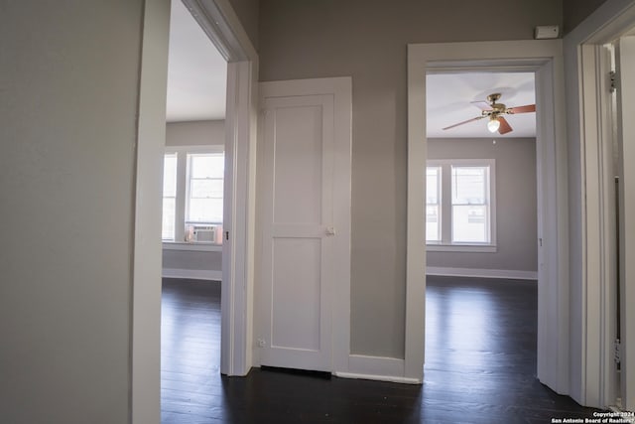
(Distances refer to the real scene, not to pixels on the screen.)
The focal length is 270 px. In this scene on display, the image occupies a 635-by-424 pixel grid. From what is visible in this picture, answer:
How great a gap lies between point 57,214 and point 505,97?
4661 mm

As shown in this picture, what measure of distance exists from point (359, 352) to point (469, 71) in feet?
7.08

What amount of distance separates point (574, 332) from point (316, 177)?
1.94m

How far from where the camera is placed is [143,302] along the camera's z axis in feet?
3.25

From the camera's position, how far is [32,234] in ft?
2.18

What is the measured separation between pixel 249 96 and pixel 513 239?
5627mm

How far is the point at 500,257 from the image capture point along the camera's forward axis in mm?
5328

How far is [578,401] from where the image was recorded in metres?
1.65

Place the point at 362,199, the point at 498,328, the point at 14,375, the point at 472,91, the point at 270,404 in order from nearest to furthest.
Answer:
the point at 14,375 → the point at 270,404 → the point at 362,199 → the point at 498,328 → the point at 472,91

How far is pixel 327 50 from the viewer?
2.04m

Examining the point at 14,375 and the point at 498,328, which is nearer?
the point at 14,375

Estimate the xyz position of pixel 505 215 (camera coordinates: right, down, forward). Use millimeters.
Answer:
(3681, 78, 5363)

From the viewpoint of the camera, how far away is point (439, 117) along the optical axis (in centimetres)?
449

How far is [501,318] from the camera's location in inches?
124

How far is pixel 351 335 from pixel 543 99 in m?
2.11

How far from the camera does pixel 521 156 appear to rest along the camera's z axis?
532 cm

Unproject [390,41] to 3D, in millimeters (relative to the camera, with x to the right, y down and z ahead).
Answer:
(522, -1222, 1962)

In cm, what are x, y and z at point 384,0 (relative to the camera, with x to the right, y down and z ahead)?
(48, -153, 198)

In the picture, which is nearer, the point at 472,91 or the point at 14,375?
the point at 14,375

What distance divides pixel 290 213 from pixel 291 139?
56 cm

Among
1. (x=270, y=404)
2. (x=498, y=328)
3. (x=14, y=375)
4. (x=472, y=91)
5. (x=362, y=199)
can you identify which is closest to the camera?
(x=14, y=375)

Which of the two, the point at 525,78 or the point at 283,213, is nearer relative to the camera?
the point at 283,213

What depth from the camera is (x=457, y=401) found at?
1.67 meters
